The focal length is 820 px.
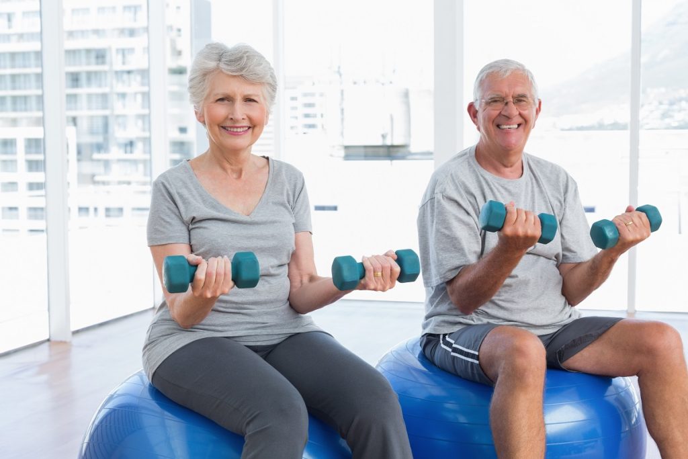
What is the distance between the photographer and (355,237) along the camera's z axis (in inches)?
185

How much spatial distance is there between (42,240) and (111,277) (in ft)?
2.23

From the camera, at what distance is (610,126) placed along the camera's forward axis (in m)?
4.27

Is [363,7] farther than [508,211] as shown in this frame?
Yes

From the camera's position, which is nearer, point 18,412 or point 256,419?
point 256,419

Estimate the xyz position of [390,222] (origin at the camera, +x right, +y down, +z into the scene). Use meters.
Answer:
(0.26, -0.04, 4.65)

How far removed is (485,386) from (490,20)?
9.94ft

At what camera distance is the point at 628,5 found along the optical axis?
4164 millimetres

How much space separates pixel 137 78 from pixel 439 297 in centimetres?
310

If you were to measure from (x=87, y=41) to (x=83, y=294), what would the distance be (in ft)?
4.29

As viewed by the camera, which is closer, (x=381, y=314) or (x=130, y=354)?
(x=130, y=354)

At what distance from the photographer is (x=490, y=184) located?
6.34 ft

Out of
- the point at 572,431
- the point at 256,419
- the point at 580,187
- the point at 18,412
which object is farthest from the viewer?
the point at 580,187

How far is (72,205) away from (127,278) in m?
0.56

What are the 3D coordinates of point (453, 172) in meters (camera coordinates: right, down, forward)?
(0.26, -0.14, 1.93)

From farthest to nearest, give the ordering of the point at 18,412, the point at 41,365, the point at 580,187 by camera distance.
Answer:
1. the point at 580,187
2. the point at 41,365
3. the point at 18,412

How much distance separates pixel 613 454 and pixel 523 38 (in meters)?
3.03

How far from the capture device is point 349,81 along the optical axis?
4676 millimetres

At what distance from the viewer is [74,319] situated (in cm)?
403

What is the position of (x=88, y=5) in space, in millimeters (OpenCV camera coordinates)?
(-1319, -1157, 4211)

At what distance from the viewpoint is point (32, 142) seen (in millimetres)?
3625

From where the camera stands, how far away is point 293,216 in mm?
1811

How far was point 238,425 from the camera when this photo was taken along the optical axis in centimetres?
145
